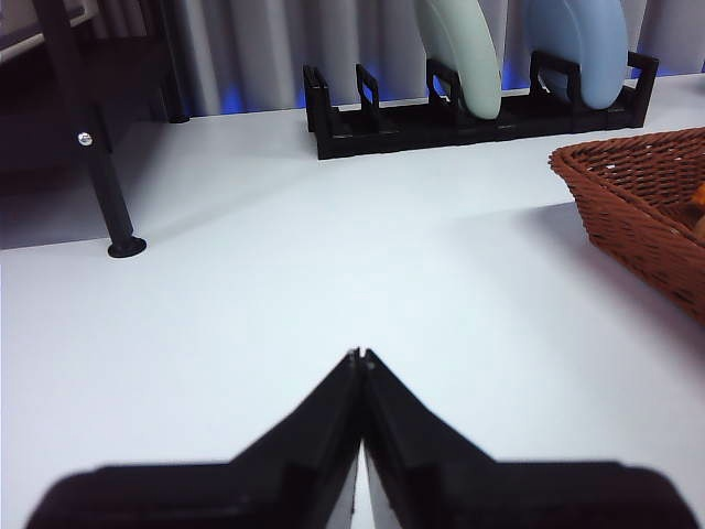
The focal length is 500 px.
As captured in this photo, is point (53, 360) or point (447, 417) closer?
point (447, 417)

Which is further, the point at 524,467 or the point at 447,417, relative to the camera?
the point at 447,417

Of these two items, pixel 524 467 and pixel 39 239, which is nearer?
pixel 524 467

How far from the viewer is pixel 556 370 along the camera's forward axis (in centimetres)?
27.5

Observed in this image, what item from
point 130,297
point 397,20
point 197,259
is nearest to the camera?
point 130,297

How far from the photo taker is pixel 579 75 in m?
0.57

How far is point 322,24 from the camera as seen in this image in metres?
0.71

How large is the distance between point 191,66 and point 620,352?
64.0 centimetres

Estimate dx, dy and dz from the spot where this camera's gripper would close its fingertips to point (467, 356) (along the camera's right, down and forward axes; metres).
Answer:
(0.061, 0.026, 0.154)

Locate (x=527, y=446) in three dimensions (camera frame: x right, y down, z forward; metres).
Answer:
(0.078, 0.085, 0.236)

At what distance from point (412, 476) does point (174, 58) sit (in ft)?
2.40

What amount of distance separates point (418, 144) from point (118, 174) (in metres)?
0.33

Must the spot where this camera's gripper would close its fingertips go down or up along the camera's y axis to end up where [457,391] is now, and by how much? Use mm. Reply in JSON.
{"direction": "down", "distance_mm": 40}

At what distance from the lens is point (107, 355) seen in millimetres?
297

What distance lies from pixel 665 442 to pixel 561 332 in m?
0.08

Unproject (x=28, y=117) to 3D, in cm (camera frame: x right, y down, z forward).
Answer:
(-21.3, -9.5, 32.1)

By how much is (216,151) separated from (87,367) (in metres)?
0.35

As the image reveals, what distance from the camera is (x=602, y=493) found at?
0.05 meters

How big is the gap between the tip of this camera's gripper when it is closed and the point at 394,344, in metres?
0.17

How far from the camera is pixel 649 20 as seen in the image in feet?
2.69

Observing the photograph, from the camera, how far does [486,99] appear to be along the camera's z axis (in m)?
0.55

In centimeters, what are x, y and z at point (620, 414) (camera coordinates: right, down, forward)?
(12.9, 7.4, 24.9)

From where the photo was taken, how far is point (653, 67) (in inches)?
22.69

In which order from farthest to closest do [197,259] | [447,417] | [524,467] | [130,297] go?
[197,259]
[130,297]
[447,417]
[524,467]

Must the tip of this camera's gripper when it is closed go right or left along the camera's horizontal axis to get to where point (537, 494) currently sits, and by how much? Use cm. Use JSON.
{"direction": "right", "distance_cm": 1.9}

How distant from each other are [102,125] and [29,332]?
146 millimetres

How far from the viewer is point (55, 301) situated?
34.5 centimetres
